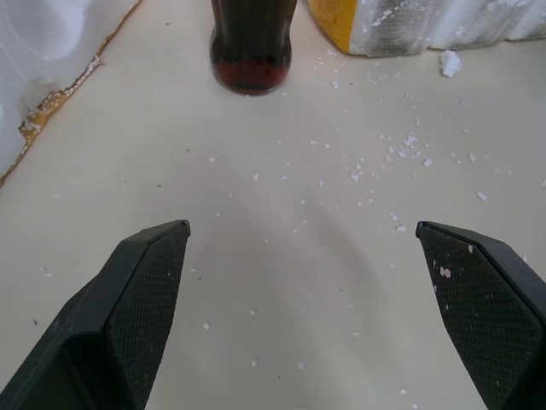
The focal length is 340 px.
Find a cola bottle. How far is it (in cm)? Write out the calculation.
Location: (251, 49)
Endpoints: (211, 45), (290, 48)
Apparent size = √((290 − 211)² + (48 − 45)²) = 79 px
Physical size ≈ 5.2 cm
Distance from the camera = focal length × physical size ÷ apparent size = 340 × 5.2 ÷ 79 = 22.4 cm
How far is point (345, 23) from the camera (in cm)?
24.7
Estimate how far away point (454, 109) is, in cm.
23.9
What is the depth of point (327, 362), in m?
0.147
